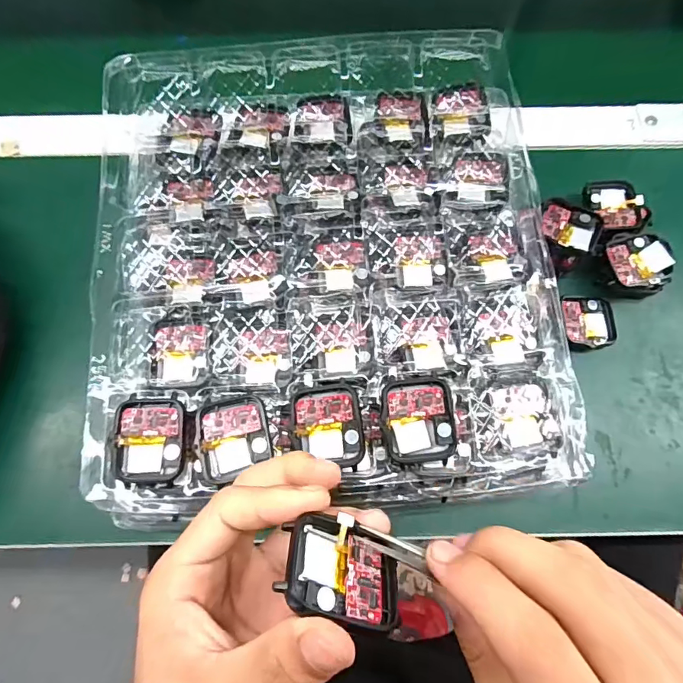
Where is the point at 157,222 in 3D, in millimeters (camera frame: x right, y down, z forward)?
(-116, -75, 286)

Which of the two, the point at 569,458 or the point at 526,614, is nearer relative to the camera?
the point at 526,614

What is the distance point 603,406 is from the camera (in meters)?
0.314

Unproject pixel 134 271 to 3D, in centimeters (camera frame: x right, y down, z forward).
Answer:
(-12.7, -4.3, 27.8)

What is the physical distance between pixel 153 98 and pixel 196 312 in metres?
0.152

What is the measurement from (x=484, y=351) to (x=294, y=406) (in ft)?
0.391

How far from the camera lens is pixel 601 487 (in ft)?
0.975

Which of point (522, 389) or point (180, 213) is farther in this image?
point (180, 213)

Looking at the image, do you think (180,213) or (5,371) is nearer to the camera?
(180,213)

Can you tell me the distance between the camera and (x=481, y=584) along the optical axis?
0.153 m

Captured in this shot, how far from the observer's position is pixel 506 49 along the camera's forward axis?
0.753 m

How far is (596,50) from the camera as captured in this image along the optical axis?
2.424 ft

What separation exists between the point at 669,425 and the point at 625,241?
0.132 metres

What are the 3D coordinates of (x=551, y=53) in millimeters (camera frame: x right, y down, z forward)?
(349, -479, 754)

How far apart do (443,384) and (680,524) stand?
0.201 m

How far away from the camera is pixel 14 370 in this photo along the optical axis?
0.321 m

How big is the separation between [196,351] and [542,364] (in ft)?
0.673

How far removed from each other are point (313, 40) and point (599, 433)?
1.082 feet

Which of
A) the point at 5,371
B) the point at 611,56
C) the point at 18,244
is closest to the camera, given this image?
the point at 5,371

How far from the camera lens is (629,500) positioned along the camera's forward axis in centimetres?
29.7

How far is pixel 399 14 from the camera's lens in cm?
72.1

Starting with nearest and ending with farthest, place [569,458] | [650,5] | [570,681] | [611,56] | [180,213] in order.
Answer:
[570,681] < [569,458] < [180,213] < [611,56] < [650,5]

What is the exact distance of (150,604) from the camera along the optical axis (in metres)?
0.179
